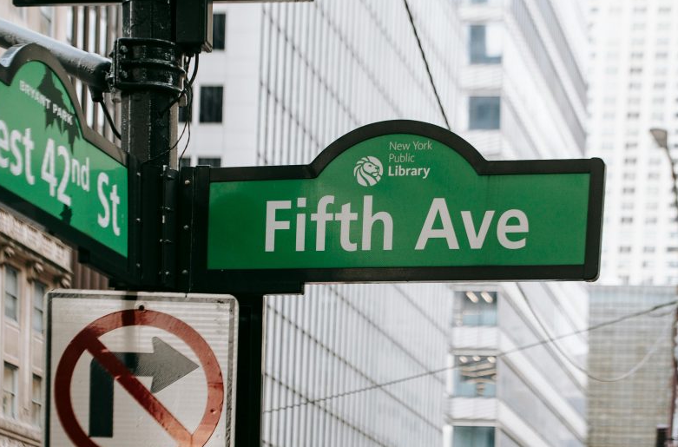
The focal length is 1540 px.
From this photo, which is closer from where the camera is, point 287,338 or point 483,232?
point 483,232

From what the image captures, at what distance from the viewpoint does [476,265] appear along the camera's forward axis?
428 cm

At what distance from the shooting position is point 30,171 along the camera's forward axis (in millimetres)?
3654

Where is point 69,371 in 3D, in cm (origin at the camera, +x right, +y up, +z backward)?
(-68, -38, -393)

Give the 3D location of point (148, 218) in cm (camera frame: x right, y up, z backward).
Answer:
(-53, 1, -434)

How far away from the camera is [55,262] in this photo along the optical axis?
48.6 metres

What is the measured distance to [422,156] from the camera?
14.4 ft

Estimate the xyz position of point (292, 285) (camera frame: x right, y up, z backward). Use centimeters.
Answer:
(-13, -17, -437)

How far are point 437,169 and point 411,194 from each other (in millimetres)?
109

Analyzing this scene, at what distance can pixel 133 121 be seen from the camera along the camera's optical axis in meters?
4.55

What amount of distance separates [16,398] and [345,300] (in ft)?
70.1

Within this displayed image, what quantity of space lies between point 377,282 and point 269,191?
16.1 inches

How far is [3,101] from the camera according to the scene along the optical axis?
11.6 feet

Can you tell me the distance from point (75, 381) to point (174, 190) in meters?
0.74

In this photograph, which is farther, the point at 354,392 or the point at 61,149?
the point at 354,392

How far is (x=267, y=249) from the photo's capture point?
4425 millimetres

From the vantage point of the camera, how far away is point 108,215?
4.08 m

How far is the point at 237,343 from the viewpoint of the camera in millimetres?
4156

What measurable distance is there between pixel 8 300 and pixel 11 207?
4274 centimetres

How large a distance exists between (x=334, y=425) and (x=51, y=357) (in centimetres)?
5994

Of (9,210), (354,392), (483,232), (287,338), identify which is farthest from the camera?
(354,392)

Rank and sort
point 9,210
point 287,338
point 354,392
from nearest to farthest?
point 9,210
point 287,338
point 354,392

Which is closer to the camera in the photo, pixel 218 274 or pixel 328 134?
pixel 218 274
